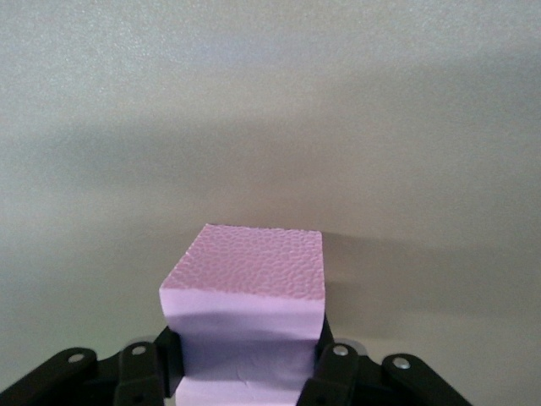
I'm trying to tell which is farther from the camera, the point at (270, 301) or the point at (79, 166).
The point at (79, 166).

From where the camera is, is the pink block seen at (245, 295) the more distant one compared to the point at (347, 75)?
No.

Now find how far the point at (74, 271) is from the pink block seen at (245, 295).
About 5.4 in.

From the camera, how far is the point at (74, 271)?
About 7.6 in.

